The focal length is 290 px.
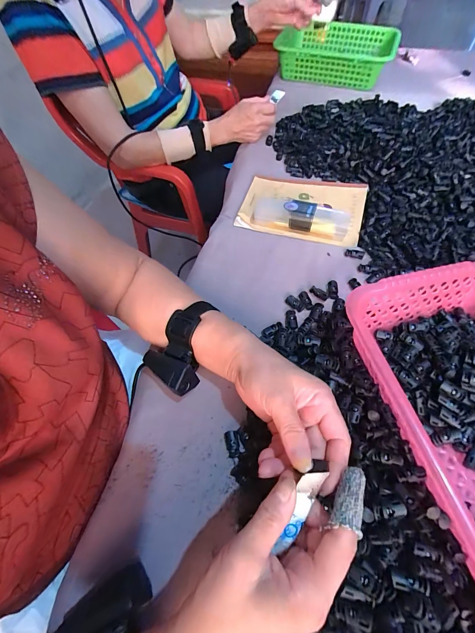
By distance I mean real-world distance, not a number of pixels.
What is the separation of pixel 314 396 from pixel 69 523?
0.869 ft

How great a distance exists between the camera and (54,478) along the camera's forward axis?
22.6cm

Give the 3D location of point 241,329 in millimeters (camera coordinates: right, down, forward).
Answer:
(5, 14, 312)

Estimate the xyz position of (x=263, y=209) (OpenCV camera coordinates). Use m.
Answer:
(0.044, -0.185, 0.503)

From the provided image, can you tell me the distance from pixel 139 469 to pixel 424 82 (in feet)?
3.671

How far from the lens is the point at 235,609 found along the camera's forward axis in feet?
0.597

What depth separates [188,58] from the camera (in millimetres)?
789

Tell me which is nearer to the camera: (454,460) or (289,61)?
(454,460)

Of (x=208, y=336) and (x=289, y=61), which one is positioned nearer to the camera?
(x=208, y=336)

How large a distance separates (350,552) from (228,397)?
190mm

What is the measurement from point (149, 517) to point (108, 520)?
0.131 feet

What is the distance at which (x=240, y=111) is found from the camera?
618 millimetres

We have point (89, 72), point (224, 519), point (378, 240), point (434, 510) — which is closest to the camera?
point (434, 510)

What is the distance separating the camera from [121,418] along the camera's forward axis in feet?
1.152

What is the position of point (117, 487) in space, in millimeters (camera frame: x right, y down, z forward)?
(-125, 178, 303)

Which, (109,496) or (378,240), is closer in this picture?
(109,496)

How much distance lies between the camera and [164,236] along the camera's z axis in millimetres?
780

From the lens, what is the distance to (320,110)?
2.327ft

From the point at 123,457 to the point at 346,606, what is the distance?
0.783ft

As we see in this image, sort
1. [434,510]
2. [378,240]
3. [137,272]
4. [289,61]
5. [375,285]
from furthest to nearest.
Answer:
[289,61], [378,240], [137,272], [375,285], [434,510]

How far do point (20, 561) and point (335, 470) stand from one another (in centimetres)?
23.2

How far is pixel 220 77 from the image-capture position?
0.828 meters

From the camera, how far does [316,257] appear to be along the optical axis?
456 millimetres
